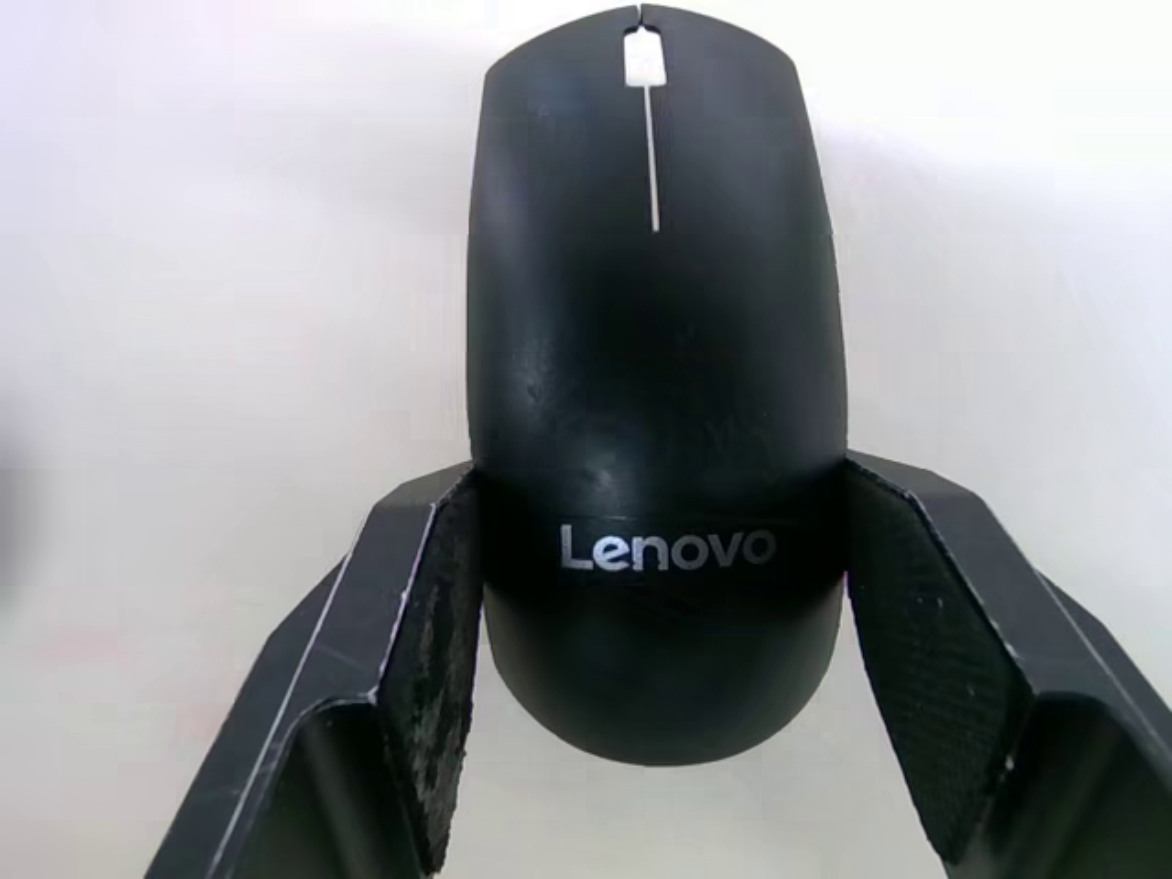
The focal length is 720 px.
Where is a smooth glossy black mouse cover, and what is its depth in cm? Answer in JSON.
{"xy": [656, 370], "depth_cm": 8.4}
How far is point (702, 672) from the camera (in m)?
0.083
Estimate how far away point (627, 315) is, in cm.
8.5
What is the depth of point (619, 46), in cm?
9.5
